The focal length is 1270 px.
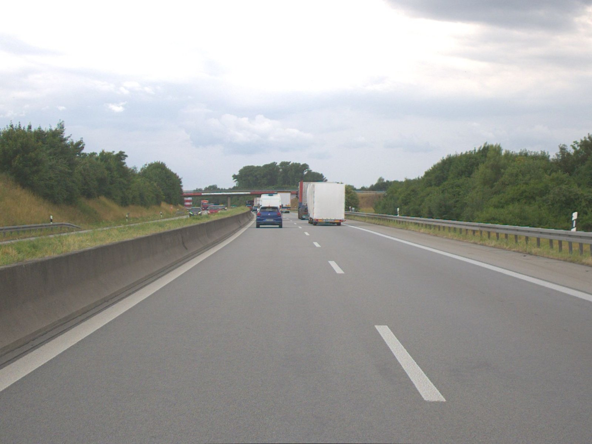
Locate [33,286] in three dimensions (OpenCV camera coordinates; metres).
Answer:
(-3.01, 0.74, 14.51)

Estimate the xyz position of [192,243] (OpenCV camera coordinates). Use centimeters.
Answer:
(-295, 60, 3605)

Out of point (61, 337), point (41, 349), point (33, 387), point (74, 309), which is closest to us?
point (33, 387)

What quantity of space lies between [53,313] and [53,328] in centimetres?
66

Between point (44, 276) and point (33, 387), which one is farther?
point (44, 276)

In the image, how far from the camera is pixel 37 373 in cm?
1139

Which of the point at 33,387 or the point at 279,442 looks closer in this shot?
the point at 279,442

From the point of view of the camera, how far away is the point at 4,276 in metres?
13.3

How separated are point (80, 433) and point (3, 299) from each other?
4.98 metres

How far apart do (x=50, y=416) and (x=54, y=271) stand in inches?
274

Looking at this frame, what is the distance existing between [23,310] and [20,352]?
94 centimetres

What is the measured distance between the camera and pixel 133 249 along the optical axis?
2351cm

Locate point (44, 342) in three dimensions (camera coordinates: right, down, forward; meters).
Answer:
(-2.74, 1.30, 13.81)

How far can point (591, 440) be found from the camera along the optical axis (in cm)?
820

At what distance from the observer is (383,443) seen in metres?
8.10

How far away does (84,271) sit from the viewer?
17953mm

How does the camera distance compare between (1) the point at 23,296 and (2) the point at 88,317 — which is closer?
(1) the point at 23,296

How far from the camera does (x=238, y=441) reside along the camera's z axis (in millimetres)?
8163

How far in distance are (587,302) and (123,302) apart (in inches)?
279

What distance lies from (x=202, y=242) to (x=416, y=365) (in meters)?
27.6

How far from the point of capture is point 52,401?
983 cm

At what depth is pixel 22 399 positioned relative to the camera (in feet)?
32.5

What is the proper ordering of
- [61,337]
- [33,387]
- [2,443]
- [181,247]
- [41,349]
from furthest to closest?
1. [181,247]
2. [61,337]
3. [41,349]
4. [33,387]
5. [2,443]
